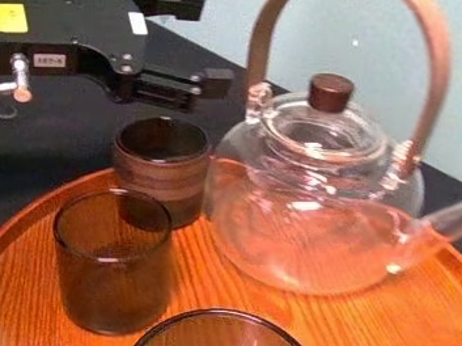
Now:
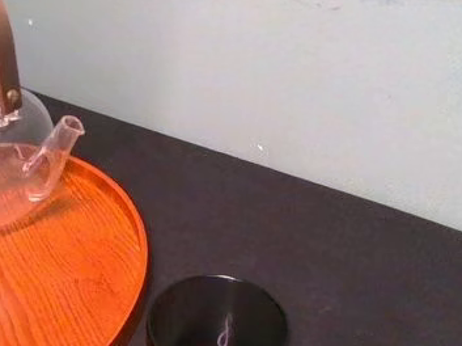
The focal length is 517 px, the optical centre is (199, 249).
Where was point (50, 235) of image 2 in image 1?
[393, 309]
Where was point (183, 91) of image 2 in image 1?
out of view
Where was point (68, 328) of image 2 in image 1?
out of view
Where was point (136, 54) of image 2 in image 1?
out of view
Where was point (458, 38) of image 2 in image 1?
out of view
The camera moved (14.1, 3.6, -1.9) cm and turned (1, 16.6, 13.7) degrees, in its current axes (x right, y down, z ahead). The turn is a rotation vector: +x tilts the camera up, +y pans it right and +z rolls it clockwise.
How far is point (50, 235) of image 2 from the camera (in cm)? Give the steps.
Same point in image 1: (393, 309)
Lens distortion: small
Corrected for the turn = (393, 309) rotated by (-1, -16.6, -13.7) degrees = (245, 286)
Shift in x = 245 - 50 = 195 px
Pixels from centre = 245 - 199 = 46 px
Depth = (focal length * move right - pixels from centre * move ahead) / shift = (517 * 14.1 - 46 * (-1.9)) / 195 = (7289.7 - (-87.4)) / 195 = 7377.1 / 195 = 37.8 cm
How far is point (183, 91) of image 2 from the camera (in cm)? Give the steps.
Same point in image 1: out of view, so can't triangulate
Depth ≈ 50.6 cm
